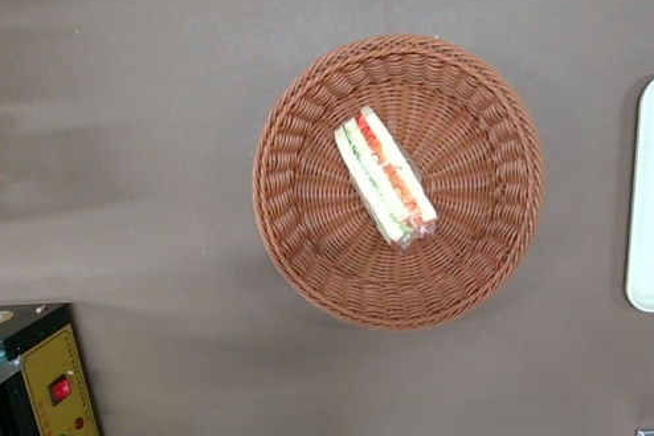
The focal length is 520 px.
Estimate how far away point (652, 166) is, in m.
0.558
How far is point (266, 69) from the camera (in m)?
0.531
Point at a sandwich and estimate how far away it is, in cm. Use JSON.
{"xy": [385, 178], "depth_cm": 46.7}
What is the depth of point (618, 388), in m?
0.646
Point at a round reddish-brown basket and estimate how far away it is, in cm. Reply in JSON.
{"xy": [302, 243], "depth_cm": 56.7}
